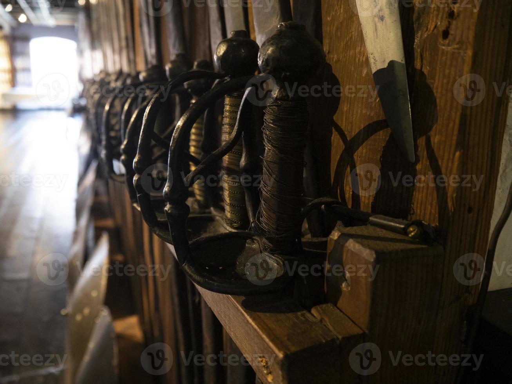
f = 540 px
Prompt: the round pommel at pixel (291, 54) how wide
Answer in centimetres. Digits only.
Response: 4.2

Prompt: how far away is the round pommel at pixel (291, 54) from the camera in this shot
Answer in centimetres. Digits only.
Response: 34.6

